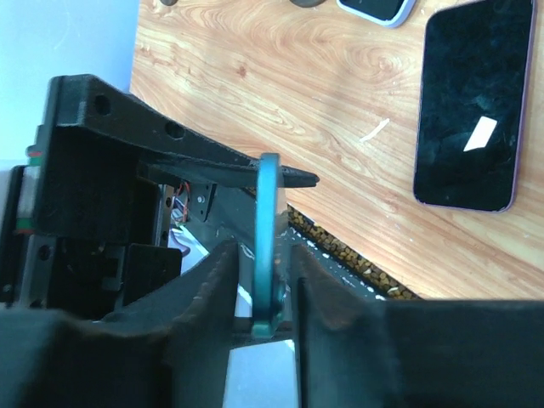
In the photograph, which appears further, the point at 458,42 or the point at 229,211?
the point at 229,211

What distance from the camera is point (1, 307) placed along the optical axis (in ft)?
0.419

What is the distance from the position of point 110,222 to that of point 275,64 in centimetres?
31.0

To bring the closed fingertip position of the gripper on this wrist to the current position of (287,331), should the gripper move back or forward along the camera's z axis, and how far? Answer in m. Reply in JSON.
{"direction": "forward", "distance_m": 0.026}

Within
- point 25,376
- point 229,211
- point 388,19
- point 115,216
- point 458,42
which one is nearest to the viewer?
point 25,376

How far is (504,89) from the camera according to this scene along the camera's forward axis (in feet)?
0.783

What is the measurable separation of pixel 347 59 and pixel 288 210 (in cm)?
17.9

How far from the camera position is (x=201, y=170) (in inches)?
7.06

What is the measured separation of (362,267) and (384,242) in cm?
4.8

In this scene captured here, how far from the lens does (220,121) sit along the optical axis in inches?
19.55

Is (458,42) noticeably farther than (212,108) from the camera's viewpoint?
No

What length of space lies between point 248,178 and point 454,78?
0.180 metres

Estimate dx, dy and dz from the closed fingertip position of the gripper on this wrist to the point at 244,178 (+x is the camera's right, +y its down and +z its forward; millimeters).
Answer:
(-11, -30, 37)

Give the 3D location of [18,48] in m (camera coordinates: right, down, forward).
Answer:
(-0.438, -0.269, 0.628)

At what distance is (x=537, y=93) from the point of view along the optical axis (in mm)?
232

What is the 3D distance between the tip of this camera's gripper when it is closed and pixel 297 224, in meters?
0.276

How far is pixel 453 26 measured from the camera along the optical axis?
26.0 centimetres

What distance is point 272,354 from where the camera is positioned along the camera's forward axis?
450 mm

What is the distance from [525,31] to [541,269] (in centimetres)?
15.5

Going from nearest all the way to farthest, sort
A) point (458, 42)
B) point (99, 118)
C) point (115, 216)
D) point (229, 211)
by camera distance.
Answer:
1. point (99, 118)
2. point (115, 216)
3. point (458, 42)
4. point (229, 211)

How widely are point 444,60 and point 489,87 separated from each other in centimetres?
4.0

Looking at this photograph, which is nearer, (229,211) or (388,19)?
(388,19)

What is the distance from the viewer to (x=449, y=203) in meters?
0.269

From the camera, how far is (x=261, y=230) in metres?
0.131

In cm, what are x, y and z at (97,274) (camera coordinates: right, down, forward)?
(-7.7, 3.1, 16.1)

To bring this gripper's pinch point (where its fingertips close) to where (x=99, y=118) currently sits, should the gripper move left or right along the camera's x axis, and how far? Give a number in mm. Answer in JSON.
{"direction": "left", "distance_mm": 60}

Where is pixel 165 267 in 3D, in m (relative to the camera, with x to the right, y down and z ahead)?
(-0.057, 0.034, 0.196)
